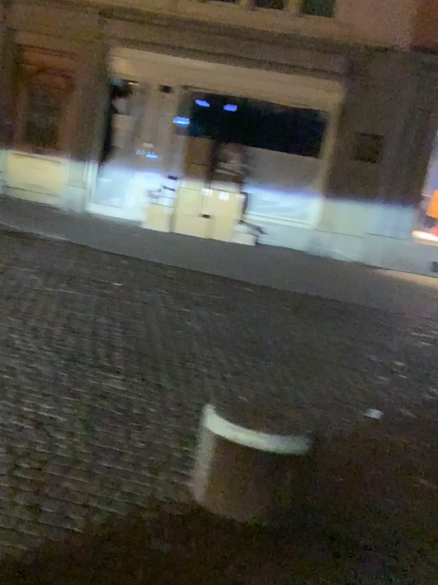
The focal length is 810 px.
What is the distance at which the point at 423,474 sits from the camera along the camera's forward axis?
423cm

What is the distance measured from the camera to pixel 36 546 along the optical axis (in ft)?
8.88

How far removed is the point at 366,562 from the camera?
3053mm

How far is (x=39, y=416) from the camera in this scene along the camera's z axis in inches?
157

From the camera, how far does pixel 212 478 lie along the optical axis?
326 cm

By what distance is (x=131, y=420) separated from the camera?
4193 mm

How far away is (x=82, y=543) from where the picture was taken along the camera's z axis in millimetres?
2797

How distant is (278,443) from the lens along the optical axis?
10.4ft

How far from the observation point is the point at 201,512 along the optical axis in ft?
10.6
